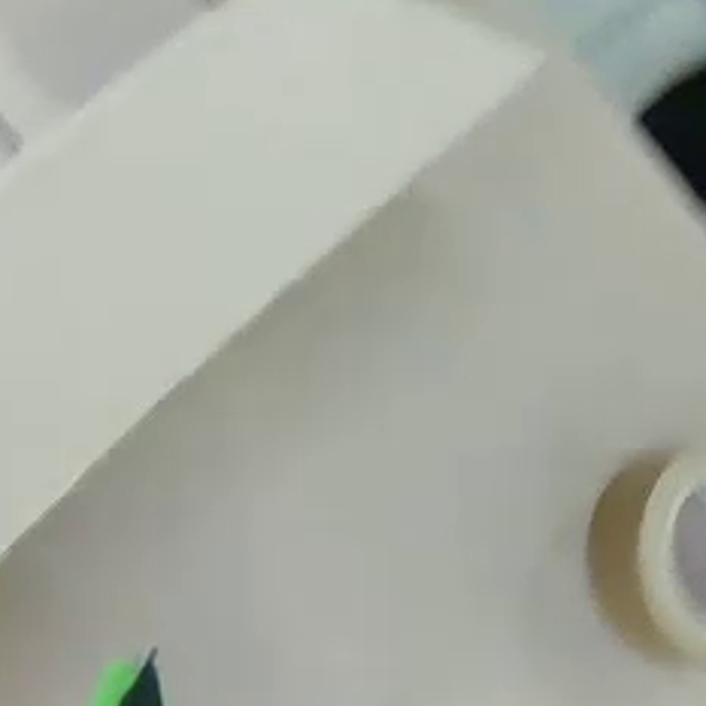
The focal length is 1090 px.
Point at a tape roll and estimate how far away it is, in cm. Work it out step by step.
Position in the image: (698, 549)
Edge pixels: (698, 456), (698, 662)
Size in pixels = 662 - 456 = 206 px
Real size ~ 10.3 cm
Distance from the camera = focal length * real size / size in pixels = 1090 * 10.3 / 206 = 54.5 cm
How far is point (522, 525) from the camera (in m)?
0.55
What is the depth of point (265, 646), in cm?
48.6
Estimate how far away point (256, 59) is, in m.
0.41
